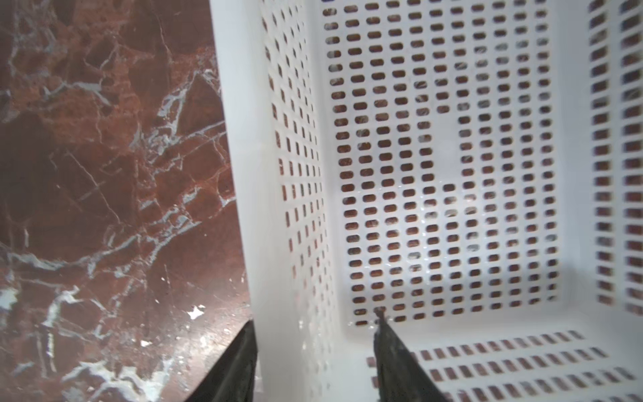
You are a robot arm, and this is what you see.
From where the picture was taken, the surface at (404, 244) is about 17.7 centimeters away.
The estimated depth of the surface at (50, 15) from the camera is 17.4 centimeters.
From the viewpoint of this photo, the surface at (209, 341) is 19.1 centimeters away.
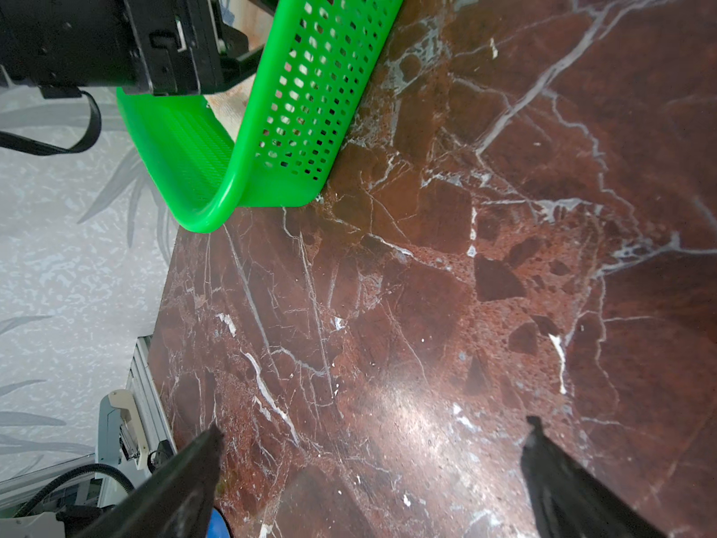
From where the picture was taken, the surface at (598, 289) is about 13.9 centimeters away.
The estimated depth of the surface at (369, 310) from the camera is 22.9 centimeters.
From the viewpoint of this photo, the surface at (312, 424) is 26.5 centimeters away.
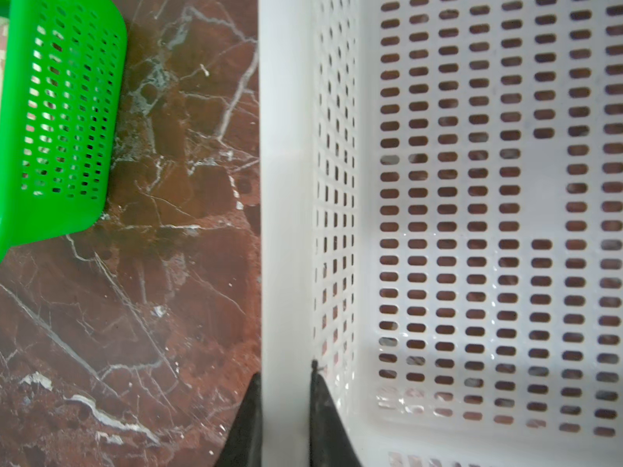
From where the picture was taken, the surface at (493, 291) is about 16.8 centimeters away.
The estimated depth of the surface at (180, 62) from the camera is 21.9 centimeters.
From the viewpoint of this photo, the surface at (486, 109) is 16.5 centimeters away.
